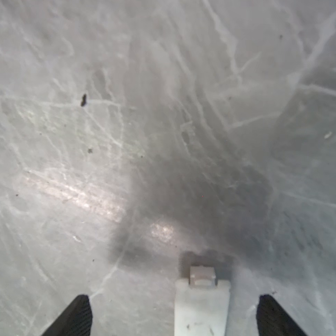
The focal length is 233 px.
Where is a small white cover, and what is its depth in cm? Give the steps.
Location: (200, 327)
Endpoints: (174, 316), (227, 319)
Span in the image = sqrt((227 - 174)^2 + (319 - 316)^2) = 53 px
Real span: about 2.5 cm
Distance from the camera = focal length * real span / span in the image = 233 * 2.5 / 53 = 11.0 cm
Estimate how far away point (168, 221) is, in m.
0.10
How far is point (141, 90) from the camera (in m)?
0.09
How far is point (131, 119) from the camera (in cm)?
9.2
